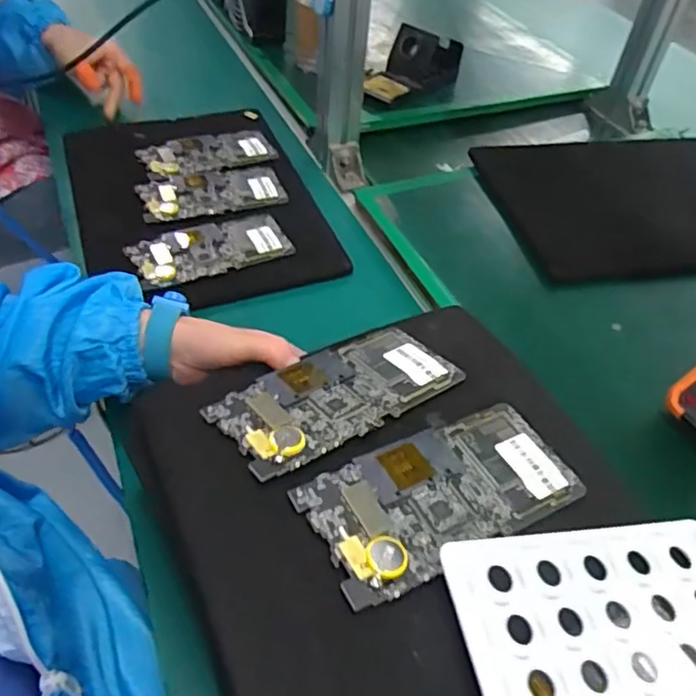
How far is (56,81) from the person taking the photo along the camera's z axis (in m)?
0.830

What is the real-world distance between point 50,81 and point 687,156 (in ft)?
2.773

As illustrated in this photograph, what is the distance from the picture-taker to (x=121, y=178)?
691mm

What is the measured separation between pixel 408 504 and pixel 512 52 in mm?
894

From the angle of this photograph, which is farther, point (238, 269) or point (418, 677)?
point (238, 269)

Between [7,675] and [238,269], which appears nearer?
[7,675]

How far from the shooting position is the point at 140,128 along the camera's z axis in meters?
0.756

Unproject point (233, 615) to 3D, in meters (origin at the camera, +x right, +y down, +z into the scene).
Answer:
(-0.053, 0.124, 0.283)

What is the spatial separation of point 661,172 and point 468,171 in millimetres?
237

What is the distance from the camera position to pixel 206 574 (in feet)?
0.965

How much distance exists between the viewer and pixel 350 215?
2.216 ft

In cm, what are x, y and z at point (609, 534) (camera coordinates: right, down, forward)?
(14.1, 10.0, 32.9)

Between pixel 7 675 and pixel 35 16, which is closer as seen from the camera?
pixel 7 675

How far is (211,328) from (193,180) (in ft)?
1.024

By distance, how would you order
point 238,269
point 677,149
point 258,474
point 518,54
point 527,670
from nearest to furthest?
point 527,670, point 258,474, point 238,269, point 677,149, point 518,54

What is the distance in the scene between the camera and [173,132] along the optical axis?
2.480ft

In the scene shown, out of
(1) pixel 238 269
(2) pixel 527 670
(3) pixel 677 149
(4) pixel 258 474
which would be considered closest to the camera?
(2) pixel 527 670

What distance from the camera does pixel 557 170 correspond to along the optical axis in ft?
2.404

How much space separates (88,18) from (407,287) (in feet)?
2.930

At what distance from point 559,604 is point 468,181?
523mm

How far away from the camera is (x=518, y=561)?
0.303 metres

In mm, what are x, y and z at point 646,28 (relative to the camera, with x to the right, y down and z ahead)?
(395, -423, 807)

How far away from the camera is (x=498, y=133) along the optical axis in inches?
32.99
